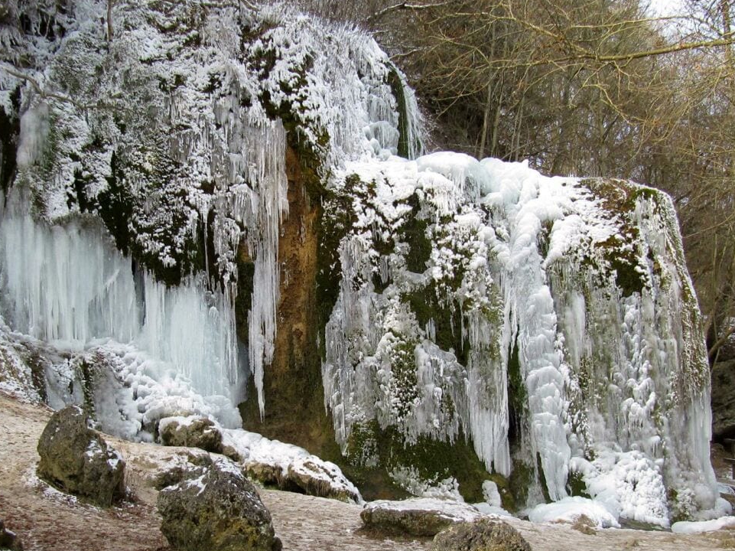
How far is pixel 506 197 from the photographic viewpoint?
10774 millimetres

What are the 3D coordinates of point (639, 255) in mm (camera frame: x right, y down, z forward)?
(3544, -256, 10654)

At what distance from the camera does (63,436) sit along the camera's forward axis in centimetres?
557

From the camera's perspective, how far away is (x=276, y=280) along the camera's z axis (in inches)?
393

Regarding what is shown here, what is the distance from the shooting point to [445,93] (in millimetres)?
16077

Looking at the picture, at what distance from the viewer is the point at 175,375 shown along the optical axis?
9366mm

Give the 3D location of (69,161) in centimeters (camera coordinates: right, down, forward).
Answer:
(-356, -137, 962)

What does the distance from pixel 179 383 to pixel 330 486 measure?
7.45 feet

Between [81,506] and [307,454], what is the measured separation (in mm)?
3701

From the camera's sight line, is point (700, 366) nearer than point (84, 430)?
No

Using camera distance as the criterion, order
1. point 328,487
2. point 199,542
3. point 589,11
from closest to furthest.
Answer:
point 199,542, point 328,487, point 589,11

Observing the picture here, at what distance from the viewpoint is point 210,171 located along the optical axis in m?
10.1

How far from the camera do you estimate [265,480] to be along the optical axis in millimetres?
8160

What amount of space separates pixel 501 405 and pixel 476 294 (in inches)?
55.4

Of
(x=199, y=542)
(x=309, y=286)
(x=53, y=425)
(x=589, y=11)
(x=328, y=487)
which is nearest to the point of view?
(x=199, y=542)

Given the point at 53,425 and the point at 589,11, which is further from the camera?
the point at 589,11

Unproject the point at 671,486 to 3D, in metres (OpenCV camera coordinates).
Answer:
(3.71, 2.57, 9.99)

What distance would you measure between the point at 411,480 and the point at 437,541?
5393 millimetres

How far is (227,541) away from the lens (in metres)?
4.50

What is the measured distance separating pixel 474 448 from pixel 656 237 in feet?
12.5

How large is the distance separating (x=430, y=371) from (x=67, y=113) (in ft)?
17.7

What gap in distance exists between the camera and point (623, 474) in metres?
9.73

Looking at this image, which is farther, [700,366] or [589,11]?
[589,11]
